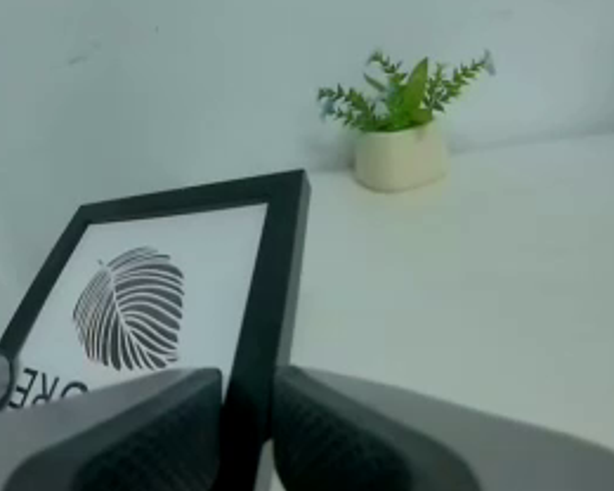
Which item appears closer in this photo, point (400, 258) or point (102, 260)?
point (102, 260)

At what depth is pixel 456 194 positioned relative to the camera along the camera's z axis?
1.427 feet

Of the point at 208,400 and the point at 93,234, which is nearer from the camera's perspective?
the point at 208,400

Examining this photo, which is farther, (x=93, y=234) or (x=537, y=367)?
(x=537, y=367)

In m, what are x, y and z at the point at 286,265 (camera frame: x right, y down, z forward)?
(-0.008, 0.008, 0.139)

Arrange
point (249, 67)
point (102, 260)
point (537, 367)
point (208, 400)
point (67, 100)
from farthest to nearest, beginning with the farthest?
point (67, 100) → point (249, 67) → point (537, 367) → point (102, 260) → point (208, 400)

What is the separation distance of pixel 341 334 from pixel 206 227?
164mm

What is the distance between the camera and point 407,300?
0.299 m

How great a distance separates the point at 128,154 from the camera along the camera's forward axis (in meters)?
0.601

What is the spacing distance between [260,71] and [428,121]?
0.264 m

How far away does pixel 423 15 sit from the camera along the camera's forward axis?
0.453m

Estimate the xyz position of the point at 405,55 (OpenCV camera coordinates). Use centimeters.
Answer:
(15.4, -27.7, 48.5)

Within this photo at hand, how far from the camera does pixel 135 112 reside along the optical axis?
0.556 meters

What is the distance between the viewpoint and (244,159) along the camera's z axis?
0.590m

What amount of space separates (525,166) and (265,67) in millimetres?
408

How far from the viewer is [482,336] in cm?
25.3

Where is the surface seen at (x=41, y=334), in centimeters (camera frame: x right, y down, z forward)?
(-12.5, 4.7, 14.2)

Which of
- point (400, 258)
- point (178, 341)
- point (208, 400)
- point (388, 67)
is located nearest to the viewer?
point (208, 400)

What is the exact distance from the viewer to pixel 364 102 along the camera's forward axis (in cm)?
45.9

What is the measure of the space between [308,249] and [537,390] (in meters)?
0.251

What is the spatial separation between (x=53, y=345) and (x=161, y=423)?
0.104 metres

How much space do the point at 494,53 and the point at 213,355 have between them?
57.1 centimetres

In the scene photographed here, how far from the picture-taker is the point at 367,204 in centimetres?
45.9
